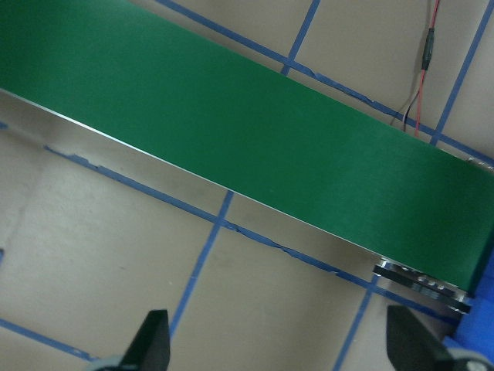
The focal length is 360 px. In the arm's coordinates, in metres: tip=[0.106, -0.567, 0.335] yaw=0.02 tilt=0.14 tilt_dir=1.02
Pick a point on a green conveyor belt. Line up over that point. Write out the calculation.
Green conveyor belt: pixel (105, 63)
Going straight down, the gripper lands at: (239, 235)
Error right in the picture: about -0.155 m
Error up in the picture: about 0.207 m
Picture right, in the arm's axes = (cos(yaw), sin(yaw)) = (cos(0.02), sin(0.02)) = (1.000, 0.020)
Picture up, in the arm's axes = (-sin(yaw), cos(yaw)) = (-0.020, 1.000)
Move = error right * picture right + error up * picture up = -0.155 * (1.000, 0.020) + 0.207 * (-0.020, 1.000) = (-0.159, 0.204) m
Goal = tip + move = (0.106, -0.567) + (-0.159, 0.204) = (-0.053, -0.363) m
Distance to move = sqrt((-0.159)^2 + 0.204^2) = 0.259 m
Lined up before moving (within 0.02 m)? 0.259 >= 0.02, so no
